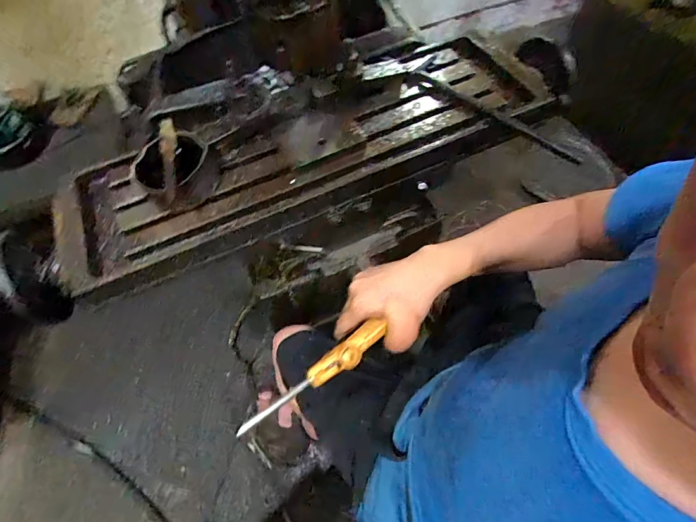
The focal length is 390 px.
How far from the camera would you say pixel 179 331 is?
1.377 m

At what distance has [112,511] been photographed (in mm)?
1154

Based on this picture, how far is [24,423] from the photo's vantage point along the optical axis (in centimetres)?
126.8

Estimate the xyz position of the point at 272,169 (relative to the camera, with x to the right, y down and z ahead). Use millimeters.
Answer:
(-125, -151, 646)

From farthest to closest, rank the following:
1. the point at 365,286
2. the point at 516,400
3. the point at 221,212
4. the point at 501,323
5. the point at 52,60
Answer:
the point at 52,60 > the point at 501,323 > the point at 221,212 > the point at 365,286 > the point at 516,400

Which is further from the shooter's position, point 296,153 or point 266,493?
point 266,493

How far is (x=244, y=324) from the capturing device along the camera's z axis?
1407 millimetres

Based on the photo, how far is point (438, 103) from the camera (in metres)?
0.684

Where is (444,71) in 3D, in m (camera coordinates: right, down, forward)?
(0.177, -0.347, 0.719)

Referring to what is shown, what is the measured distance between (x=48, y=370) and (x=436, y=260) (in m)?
1.412

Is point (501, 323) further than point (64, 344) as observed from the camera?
No

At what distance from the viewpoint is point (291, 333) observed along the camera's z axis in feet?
2.432

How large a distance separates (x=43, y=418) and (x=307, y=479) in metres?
0.907

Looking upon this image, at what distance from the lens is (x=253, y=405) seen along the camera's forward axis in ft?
3.466

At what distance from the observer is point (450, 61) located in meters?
0.743

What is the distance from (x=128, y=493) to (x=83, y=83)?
1502 millimetres

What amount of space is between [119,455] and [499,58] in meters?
1.496

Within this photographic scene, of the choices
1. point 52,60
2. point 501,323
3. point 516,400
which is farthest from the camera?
point 52,60

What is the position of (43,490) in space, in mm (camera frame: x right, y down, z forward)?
(-938, 709, 1213)

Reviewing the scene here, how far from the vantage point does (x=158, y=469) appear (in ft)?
3.951

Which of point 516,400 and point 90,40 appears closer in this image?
point 516,400

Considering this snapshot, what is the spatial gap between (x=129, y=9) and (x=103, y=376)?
1284mm

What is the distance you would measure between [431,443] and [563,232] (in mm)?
269
